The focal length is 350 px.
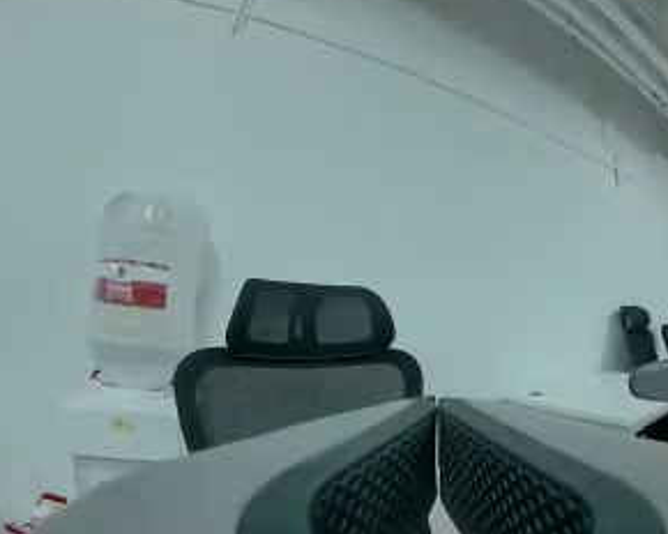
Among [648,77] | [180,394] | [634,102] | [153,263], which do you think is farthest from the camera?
[634,102]

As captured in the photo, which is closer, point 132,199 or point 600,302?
point 132,199

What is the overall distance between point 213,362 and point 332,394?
254 mm

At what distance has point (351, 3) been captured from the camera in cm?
136.8

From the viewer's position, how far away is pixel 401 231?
4.295ft

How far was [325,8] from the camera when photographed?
1.324 m

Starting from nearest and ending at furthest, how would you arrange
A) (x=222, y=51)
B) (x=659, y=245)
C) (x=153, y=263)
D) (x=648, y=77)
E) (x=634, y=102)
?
(x=153, y=263)
(x=222, y=51)
(x=648, y=77)
(x=659, y=245)
(x=634, y=102)

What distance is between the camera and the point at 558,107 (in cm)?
176.1

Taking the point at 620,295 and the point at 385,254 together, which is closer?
the point at 385,254

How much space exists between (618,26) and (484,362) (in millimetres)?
2066

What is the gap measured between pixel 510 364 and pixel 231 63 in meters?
1.667

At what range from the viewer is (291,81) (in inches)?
48.84

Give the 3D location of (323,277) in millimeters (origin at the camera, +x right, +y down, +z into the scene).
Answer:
(-36, 35, 1200)

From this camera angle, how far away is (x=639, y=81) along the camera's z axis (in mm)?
1622

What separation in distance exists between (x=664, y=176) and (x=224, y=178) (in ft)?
11.799

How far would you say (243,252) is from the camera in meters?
1.131

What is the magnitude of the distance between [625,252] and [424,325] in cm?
168.4

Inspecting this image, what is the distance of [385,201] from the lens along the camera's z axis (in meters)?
1.305

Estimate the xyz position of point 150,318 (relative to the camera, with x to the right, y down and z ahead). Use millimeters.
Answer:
(-426, 122, 810)

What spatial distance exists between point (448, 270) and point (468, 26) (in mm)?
1434

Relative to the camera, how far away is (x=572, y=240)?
1625mm

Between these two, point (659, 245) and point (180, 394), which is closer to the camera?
point (180, 394)

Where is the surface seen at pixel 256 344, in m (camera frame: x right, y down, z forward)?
(-0.155, 0.153, 0.711)
